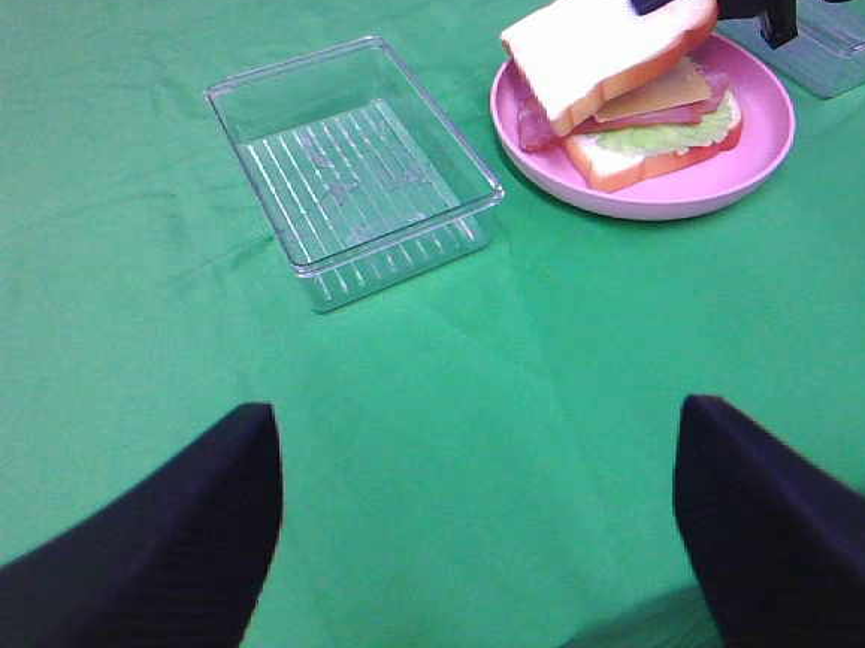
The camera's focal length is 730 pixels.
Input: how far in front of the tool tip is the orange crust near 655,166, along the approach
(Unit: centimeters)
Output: 38.6 cm in the pointing direction.
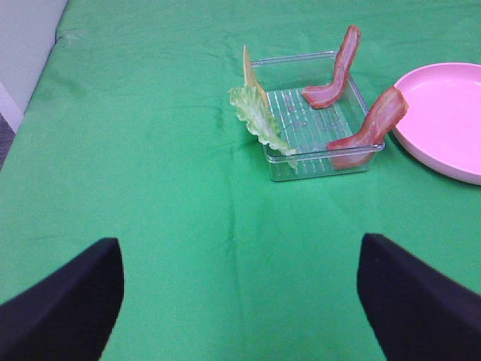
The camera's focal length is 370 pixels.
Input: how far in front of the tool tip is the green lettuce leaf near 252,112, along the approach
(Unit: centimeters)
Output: 31.8 cm in the pointing direction.
